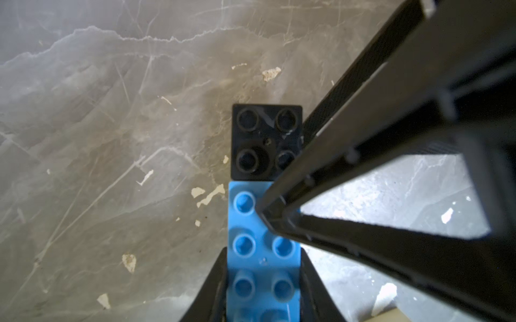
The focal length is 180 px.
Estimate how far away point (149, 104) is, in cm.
13.6
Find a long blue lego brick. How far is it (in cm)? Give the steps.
Pixel: (264, 256)
Edges: (227, 251), (300, 252)
Apparent size = √((300 - 227)² + (252 - 251)²) = 73 px
Real size ≈ 3.1 cm
Distance = focal length × real size / apparent size = 180 × 3.1 / 73 = 7.6 cm
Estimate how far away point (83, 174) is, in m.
0.131
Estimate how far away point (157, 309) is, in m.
0.128
